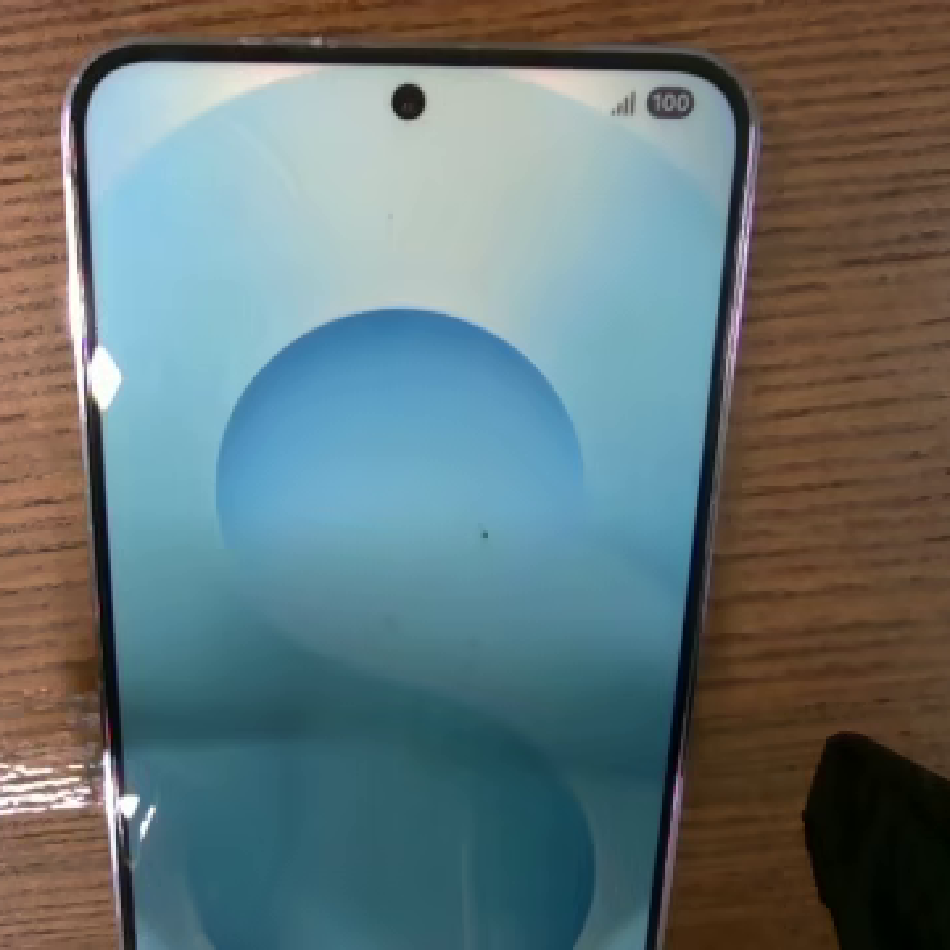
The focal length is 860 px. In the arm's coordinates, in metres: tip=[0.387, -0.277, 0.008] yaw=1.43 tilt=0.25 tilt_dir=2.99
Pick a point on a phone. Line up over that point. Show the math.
Phone: pixel (412, 236)
Going straight down, the gripper lands at: (396, 734)
Error right in the picture ≈ 0.002 m
Error up in the picture ≈ 0.059 m
Picture right, in the arm's axes = (cos(yaw), sin(yaw)) = (cos(1.43), sin(1.43)) = (0.140, 0.990)
Picture up, in the arm's axes = (-sin(yaw), cos(yaw)) = (-0.990, 0.140)
Move = error right * picture right + error up * picture up = 0.002 * (0.140, 0.990) + 0.059 * (-0.990, 0.140) = (-0.058, 0.010) m
New position = tip + move = (0.387, -0.277) + (-0.058, 0.010) = (0.329, -0.267) m
Length of the move = sqrt((-0.058)^2 + 0.010^2) = 0.059 m
Lined up before the move (within 0.02 m)? 0.059 >= 0.02, so no
